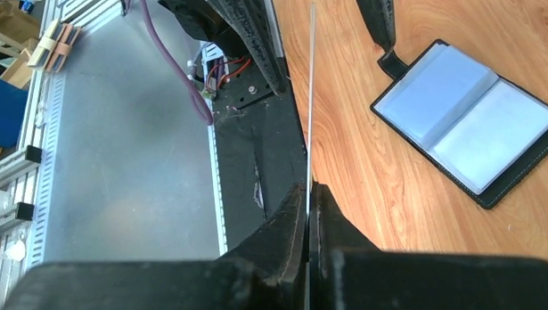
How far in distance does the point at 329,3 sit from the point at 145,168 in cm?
34.3

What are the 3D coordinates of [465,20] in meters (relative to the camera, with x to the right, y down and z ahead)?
(0.200, -0.140, 0.378)

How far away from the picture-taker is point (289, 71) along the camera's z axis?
0.485 m

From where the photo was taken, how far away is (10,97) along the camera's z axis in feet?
8.817

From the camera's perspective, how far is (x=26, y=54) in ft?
9.817

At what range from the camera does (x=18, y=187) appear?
29.08 inches

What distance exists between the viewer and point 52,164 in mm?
703

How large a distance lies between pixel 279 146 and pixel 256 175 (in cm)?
4.3

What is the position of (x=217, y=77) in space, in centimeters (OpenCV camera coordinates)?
(-7.7, -11.0, 54.4)

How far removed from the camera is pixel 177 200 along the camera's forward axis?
0.508m

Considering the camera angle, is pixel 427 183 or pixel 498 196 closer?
pixel 498 196

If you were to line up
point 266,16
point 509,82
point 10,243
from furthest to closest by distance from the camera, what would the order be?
point 10,243, point 266,16, point 509,82

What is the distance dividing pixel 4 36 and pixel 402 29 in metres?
3.361

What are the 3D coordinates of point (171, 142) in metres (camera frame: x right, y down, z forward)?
(-0.143, -0.019, 0.555)

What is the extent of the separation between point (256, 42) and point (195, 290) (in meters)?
0.107

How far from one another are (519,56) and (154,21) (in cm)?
58.1

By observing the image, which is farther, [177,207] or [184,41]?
[184,41]

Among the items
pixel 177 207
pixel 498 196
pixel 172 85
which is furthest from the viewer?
pixel 172 85

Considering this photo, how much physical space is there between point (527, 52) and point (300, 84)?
244 mm

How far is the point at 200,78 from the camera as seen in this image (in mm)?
567

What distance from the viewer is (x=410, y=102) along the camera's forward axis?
1.214 ft

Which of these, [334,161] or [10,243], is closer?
[334,161]

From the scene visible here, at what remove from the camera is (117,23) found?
758 millimetres
